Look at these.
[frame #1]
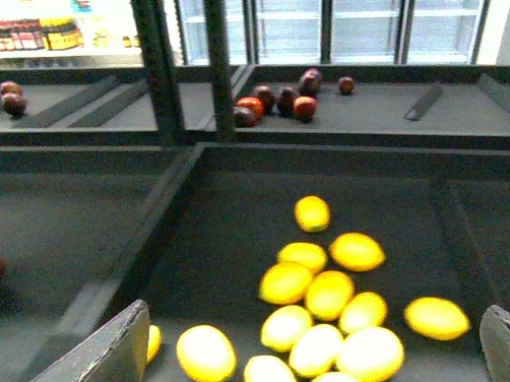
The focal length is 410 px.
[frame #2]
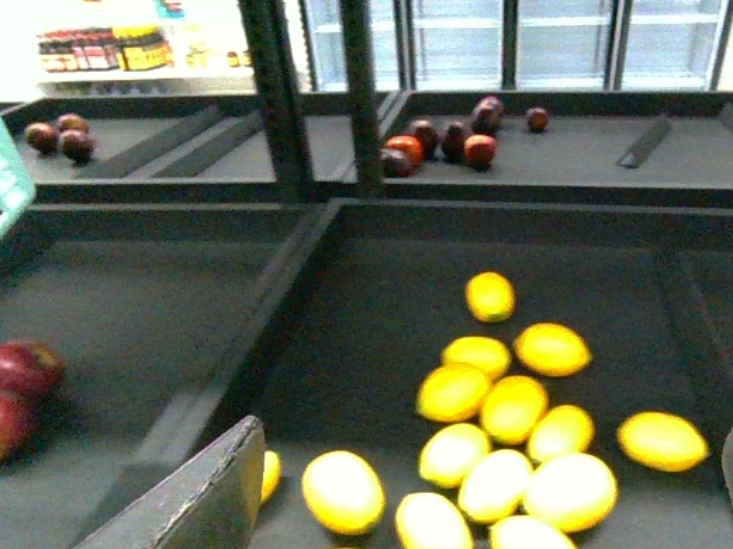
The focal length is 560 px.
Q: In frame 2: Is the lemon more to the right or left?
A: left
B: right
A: B
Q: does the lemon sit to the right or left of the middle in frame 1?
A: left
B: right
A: B
